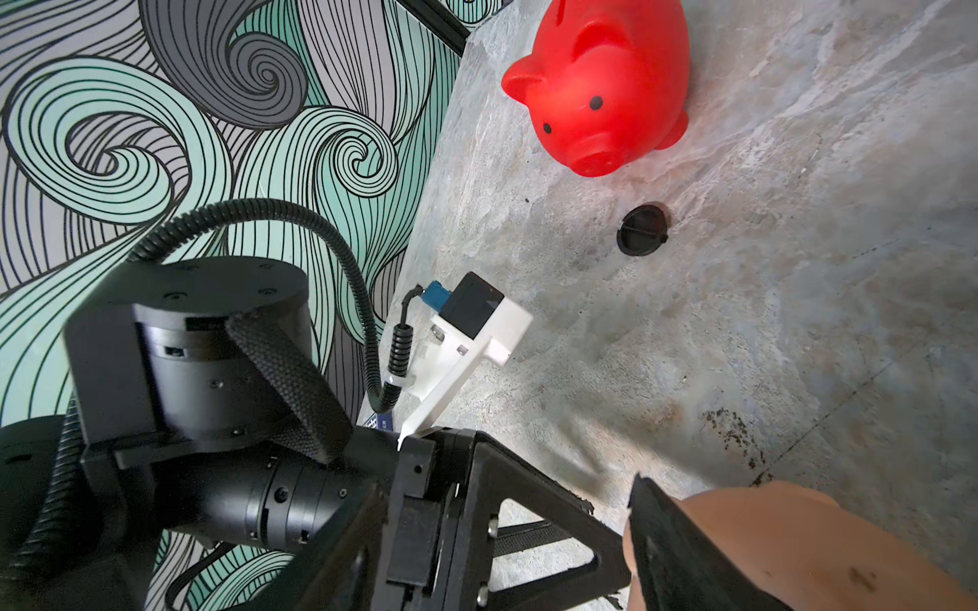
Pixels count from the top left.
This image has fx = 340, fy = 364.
(1) how far in front of the tool tip is the red piggy bank, along the approach
Solution: 16.7 cm
(2) To point the jaws dead-on at the red piggy bank, how much should they move horizontally and vertically in the end effector's frame?
Solution: right 5.6 cm, up 10.5 cm
